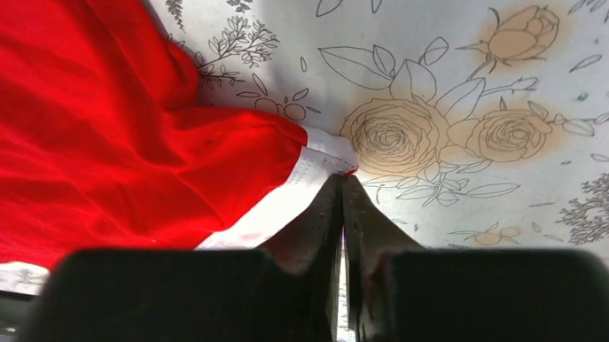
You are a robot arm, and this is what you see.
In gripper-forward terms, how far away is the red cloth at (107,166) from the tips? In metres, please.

0.015m

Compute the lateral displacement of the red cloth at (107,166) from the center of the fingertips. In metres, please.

left: 0.104m

